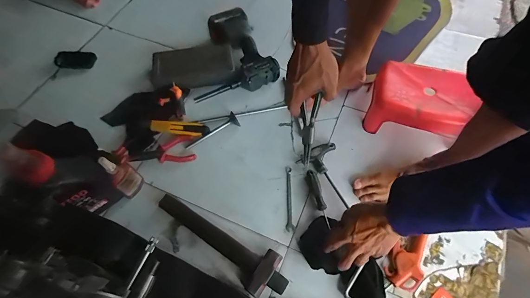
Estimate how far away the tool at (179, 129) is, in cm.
68.7
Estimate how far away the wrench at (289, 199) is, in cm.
63.0
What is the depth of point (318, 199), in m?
0.603
